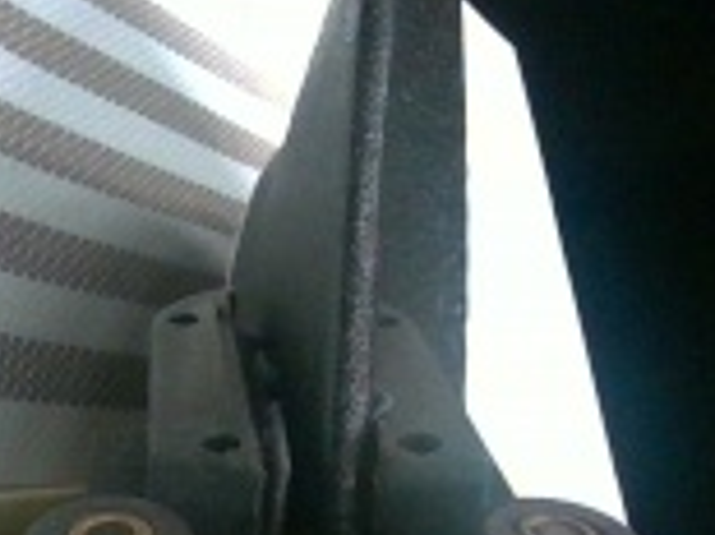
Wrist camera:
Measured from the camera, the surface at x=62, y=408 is 171 mm away.
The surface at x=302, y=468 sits 91 mm from the camera.
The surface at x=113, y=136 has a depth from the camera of 210 mm.
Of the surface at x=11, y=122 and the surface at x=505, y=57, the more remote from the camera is the surface at x=505, y=57.
